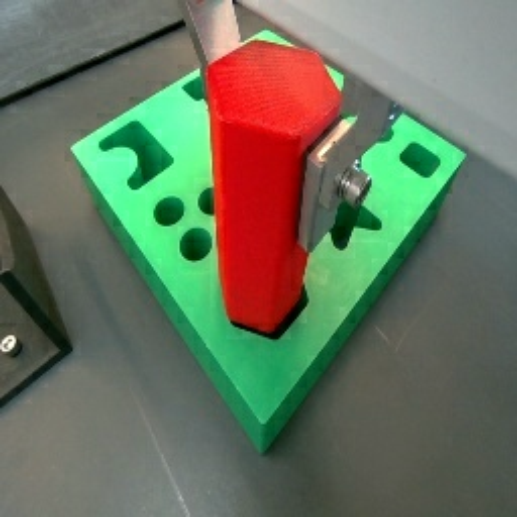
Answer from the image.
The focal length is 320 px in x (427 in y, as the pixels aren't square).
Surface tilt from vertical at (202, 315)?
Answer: 90 degrees
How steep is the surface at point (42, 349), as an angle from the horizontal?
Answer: 2 degrees
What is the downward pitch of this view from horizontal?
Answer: 52 degrees
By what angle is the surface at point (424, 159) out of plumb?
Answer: 1 degree
